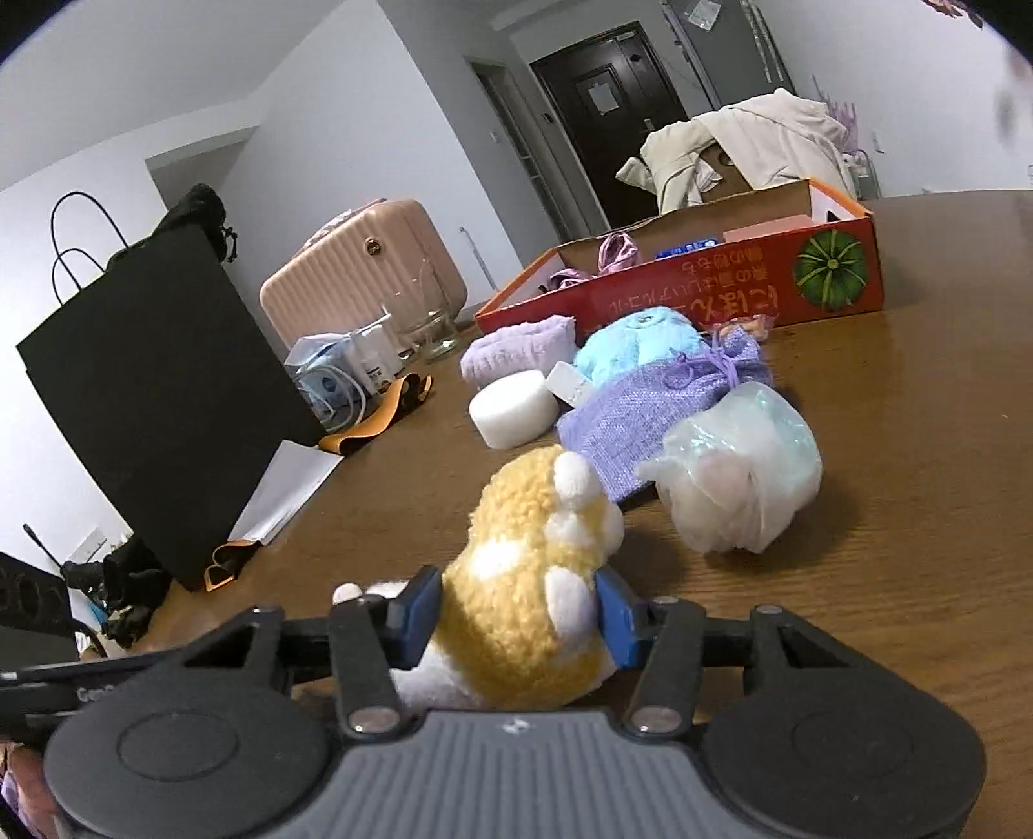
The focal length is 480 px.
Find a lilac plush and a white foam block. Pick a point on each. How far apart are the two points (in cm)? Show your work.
Lilac plush: at (518, 348), depth ≈ 34.6 cm
White foam block: at (514, 409), depth ≈ 32.4 cm
Difference across the image ≈ 4.8 cm
Depth difference = 34.6 − 32.4 = 2.2 cm
Straight-line distance = √(difference across the image² + depth difference²) = √(4.8² + 2.2²) = 5.3 cm
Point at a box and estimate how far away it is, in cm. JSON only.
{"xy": [819, 269], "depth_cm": 25.9}
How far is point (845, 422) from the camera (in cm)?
20.0
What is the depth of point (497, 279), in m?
2.879
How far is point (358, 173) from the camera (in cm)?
260.4
